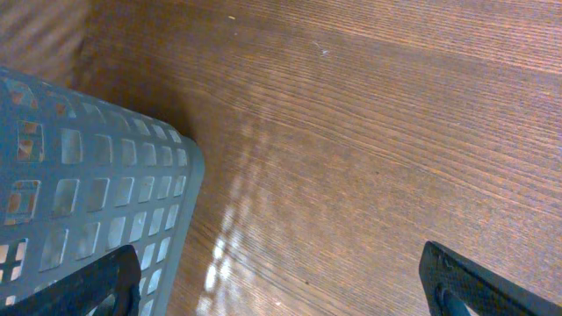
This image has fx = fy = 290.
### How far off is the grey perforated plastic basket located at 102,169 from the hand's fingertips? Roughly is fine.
167 mm

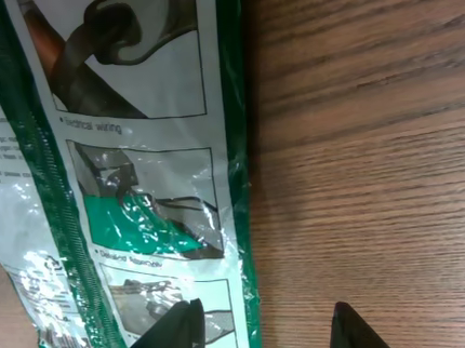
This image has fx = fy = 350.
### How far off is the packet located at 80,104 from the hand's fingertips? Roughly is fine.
79 mm

